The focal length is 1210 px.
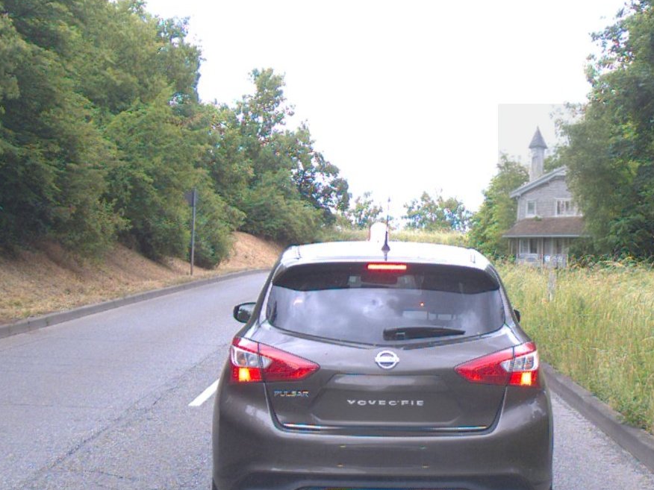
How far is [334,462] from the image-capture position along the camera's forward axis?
571cm

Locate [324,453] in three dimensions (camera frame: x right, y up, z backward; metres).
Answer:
(-0.01, -0.94, -5.71)

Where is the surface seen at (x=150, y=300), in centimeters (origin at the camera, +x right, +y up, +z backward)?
(-405, -124, -2820)

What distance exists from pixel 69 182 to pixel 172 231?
13062 millimetres

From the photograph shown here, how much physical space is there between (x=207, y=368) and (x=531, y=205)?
30.3ft

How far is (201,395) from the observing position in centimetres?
1209

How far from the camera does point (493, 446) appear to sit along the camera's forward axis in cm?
570

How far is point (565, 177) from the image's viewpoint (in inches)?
866

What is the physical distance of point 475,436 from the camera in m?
5.72

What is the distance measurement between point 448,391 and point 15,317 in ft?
48.3

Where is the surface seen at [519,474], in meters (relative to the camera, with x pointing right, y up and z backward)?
(0.94, -1.07, -5.81)

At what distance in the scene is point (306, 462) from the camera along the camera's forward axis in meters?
5.75

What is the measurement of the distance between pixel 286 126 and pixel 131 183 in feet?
152

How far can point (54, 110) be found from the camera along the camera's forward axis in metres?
27.1

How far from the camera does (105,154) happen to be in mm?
30458

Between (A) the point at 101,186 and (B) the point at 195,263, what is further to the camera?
(B) the point at 195,263

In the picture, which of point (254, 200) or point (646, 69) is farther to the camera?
point (254, 200)

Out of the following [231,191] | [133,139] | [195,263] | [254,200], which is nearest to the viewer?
[133,139]

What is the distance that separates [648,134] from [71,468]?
27232 mm

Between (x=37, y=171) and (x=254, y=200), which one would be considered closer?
(x=37, y=171)

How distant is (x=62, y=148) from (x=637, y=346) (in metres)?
19.8

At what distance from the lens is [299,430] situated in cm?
571

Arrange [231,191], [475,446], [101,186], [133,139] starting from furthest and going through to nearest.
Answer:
[231,191] → [133,139] → [101,186] → [475,446]
